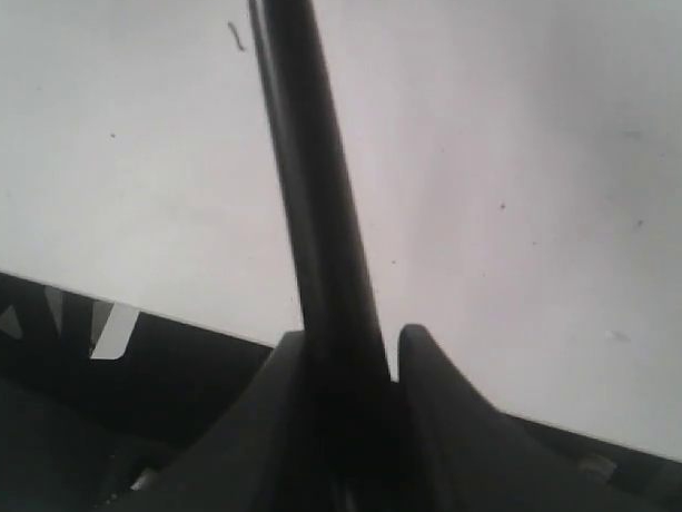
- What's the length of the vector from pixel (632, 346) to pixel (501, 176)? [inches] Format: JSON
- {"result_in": 2.6}
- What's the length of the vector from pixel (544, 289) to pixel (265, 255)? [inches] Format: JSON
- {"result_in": 3.3}
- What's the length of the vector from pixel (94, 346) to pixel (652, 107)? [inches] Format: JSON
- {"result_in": 11.7}
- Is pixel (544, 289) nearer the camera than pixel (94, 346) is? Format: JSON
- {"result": true}
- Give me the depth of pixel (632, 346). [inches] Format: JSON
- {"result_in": 6.4}
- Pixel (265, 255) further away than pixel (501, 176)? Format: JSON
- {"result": true}
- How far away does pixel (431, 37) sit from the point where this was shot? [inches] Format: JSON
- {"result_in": 5.3}
